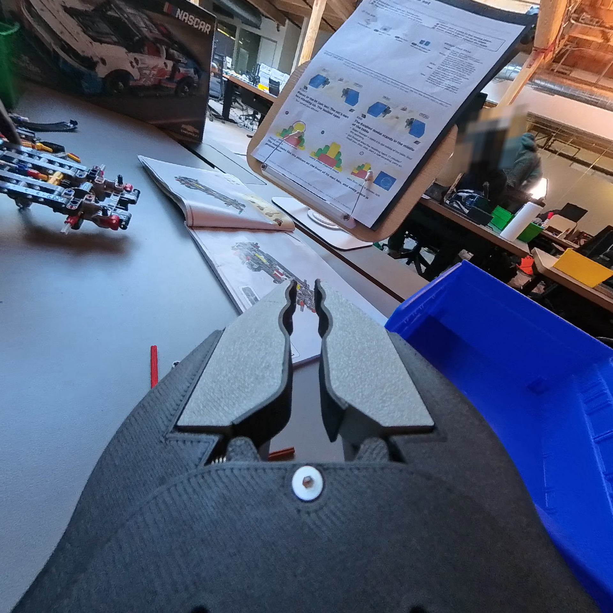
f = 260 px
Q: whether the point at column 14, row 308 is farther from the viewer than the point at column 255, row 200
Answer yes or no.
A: No.
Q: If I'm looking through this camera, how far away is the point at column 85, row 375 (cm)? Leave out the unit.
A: 17.5
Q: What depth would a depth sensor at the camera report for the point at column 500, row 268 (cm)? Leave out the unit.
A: 171.5
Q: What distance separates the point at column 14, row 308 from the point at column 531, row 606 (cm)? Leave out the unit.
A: 29.8
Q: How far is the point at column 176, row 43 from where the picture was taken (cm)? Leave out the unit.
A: 60.3
